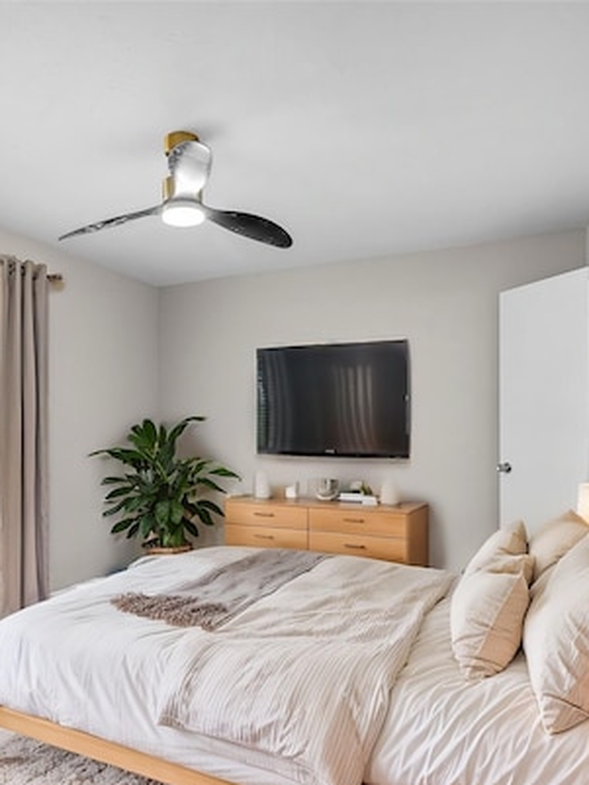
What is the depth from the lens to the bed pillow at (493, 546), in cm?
229.5
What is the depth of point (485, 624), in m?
1.74
